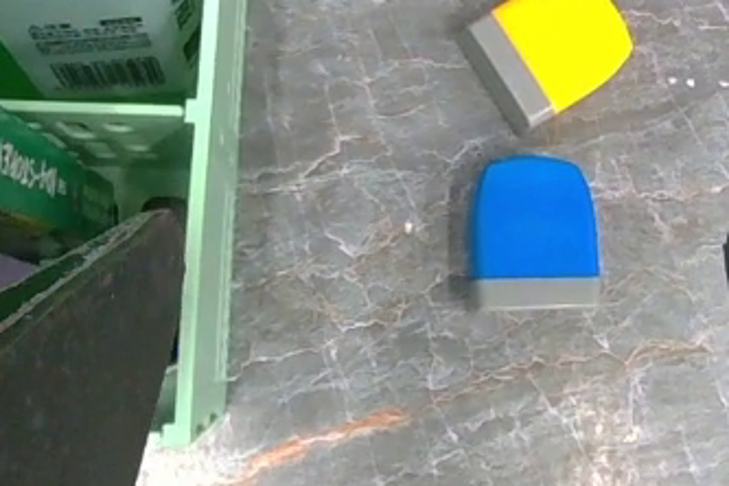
If you covered the right half of this photo with your hand, would most of the blue eraser still be visible?
A: no B: yes
A
To find the blue eraser in a copy of this photo flipped top-to-bottom, should you look on the left or right?
A: left B: right
B
